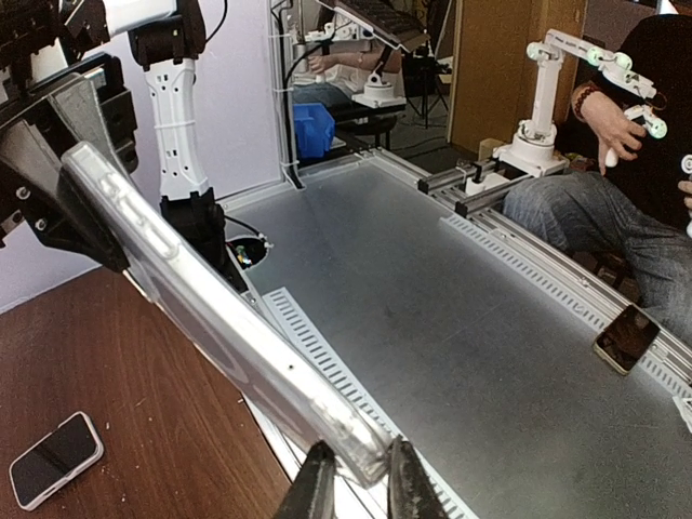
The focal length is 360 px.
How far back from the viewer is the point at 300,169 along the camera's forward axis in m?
0.853

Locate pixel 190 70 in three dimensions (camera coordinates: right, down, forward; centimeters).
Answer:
(-21.3, -25.7, 38.9)

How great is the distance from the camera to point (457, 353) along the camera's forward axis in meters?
0.450

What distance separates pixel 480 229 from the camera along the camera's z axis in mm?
660

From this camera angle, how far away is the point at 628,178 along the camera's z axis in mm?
713

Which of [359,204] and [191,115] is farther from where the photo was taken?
[359,204]

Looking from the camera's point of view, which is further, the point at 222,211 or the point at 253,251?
the point at 253,251

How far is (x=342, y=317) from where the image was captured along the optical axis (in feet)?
1.642

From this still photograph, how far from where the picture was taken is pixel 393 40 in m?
0.539

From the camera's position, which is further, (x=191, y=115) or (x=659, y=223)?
(x=659, y=223)

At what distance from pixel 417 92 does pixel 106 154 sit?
4186 millimetres

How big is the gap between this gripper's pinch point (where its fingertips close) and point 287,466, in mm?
298

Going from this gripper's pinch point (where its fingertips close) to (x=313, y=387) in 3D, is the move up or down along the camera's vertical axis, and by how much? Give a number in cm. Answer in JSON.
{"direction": "up", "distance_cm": 2.6}

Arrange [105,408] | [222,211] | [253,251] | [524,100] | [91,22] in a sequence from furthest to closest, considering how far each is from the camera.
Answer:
[524,100] → [253,251] → [222,211] → [105,408] → [91,22]

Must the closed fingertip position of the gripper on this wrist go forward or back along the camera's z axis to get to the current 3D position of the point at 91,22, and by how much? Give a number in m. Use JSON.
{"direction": "forward", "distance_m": 0.074}

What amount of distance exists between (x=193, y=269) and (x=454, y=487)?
1.150ft

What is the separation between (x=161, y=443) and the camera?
1.145 ft

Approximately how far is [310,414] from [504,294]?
0.507m

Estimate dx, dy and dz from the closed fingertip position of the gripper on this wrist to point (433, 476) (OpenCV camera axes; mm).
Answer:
(79, 159, 236)

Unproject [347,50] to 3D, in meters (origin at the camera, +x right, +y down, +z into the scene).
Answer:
(-0.018, -0.486, 0.705)

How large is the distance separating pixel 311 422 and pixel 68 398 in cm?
51.0

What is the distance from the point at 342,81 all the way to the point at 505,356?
1219mm

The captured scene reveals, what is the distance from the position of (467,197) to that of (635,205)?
475 mm

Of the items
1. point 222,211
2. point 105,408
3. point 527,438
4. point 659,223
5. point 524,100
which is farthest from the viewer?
point 524,100

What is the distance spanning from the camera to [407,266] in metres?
0.581

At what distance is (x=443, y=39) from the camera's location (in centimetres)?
283.0

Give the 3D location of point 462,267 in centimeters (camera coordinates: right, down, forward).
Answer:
(17.3, -0.4, 57.6)
